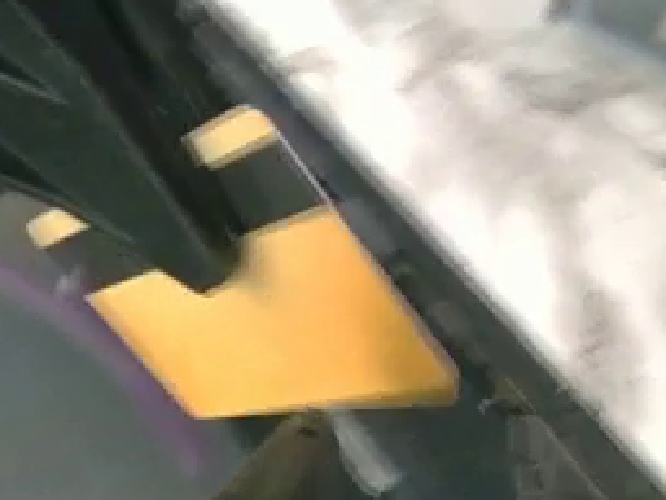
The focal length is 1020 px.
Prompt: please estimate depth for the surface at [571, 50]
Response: approximately 31 centimetres

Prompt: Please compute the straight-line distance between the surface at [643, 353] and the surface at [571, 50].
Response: approximately 10 centimetres

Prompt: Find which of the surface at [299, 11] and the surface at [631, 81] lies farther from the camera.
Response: the surface at [299, 11]

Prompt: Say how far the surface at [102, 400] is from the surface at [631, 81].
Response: approximately 38 centimetres

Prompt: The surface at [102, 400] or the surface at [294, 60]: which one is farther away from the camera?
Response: the surface at [102, 400]

